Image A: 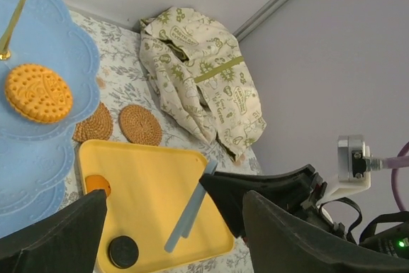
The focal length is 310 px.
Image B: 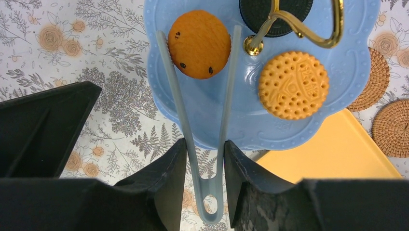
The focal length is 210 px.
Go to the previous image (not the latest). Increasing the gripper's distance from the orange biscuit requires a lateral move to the right.
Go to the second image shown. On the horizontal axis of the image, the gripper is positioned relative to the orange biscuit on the left.
